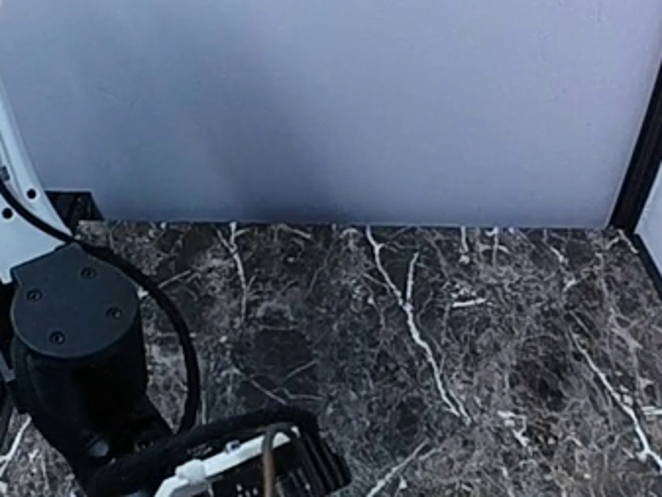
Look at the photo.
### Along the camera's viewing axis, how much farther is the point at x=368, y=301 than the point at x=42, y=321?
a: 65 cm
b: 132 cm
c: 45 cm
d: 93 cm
c

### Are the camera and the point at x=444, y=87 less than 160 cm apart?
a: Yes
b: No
a

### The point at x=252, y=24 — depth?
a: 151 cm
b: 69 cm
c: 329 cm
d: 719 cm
b

